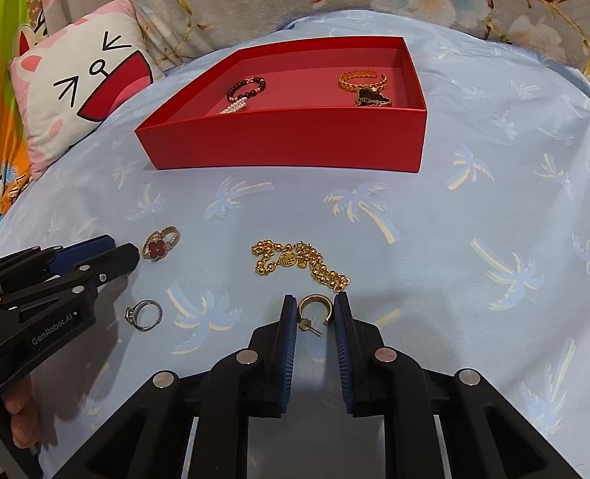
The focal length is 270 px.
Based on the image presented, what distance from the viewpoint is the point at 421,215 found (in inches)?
6.02

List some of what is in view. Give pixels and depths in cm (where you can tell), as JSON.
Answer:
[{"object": "gold bead chain", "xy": [301, 265]}, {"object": "red tray", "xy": [288, 143], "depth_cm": 18.5}, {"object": "silver ring", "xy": [144, 316]}, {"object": "red clover", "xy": [161, 242], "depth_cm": 16.8}, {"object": "gold hoop earring", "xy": [314, 305]}]

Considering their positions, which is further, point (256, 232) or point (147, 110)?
point (147, 110)

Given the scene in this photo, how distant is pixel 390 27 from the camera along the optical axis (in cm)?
31.9

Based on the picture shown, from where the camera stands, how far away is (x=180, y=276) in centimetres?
15.6

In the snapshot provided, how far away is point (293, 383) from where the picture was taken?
0.11 m

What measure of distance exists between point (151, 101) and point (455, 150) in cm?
48.0

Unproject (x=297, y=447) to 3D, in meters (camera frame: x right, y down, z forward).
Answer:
(-0.001, 0.085, 0.089)

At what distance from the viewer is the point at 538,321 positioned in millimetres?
94

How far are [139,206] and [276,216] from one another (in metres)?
0.13

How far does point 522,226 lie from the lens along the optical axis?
130 mm

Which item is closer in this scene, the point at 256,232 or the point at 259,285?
the point at 259,285

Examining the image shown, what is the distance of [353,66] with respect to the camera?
12.70 inches

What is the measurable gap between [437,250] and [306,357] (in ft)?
0.29

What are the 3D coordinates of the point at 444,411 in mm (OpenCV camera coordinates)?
(43, 51, 61)

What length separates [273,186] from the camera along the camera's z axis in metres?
0.19

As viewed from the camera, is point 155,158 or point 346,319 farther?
point 155,158

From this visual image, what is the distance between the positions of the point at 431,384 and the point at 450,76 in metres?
0.36
